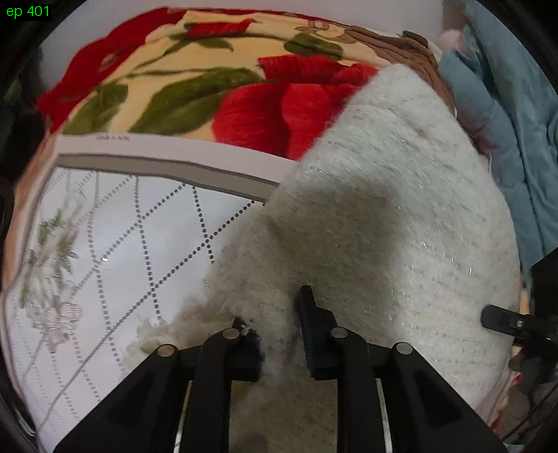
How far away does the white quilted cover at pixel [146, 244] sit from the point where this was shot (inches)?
6.7 inches
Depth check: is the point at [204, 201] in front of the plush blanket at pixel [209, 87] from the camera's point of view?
Yes
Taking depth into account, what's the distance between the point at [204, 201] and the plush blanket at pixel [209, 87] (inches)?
7.4 inches
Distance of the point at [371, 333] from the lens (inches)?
4.5 inches
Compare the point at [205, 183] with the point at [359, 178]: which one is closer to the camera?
The point at [359, 178]
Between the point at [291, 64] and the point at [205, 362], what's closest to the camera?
The point at [205, 362]
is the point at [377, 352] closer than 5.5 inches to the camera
Yes
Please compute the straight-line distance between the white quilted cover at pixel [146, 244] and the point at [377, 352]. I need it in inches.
7.7 inches
